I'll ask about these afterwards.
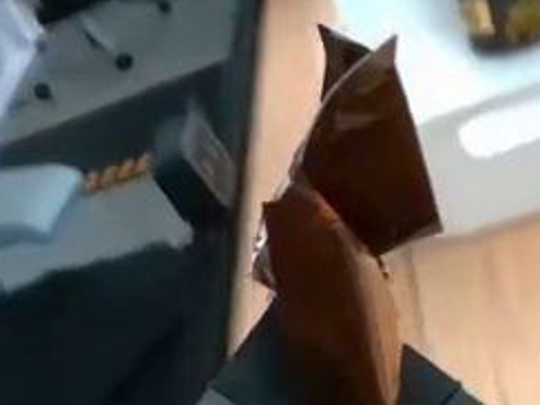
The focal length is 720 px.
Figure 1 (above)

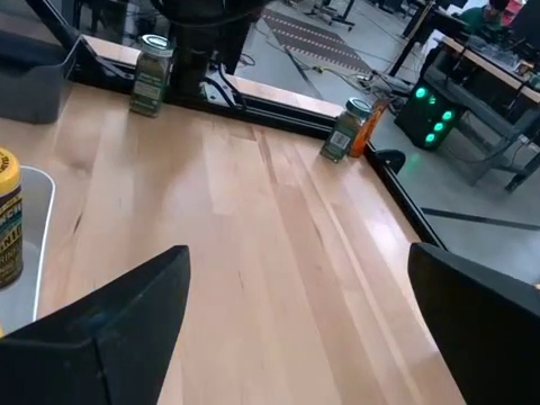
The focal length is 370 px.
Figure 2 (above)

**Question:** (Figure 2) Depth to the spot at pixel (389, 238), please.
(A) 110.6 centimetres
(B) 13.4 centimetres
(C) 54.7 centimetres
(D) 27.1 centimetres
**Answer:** C

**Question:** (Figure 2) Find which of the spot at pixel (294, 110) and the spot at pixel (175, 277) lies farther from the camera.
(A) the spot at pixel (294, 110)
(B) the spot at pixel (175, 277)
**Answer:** A

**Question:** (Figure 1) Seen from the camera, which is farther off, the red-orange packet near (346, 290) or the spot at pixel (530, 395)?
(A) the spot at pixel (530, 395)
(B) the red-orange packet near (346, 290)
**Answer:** A

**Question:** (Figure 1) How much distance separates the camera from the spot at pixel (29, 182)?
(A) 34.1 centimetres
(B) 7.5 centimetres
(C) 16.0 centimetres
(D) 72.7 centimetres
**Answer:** D

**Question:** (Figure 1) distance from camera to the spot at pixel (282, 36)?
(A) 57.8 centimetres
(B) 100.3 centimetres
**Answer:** A

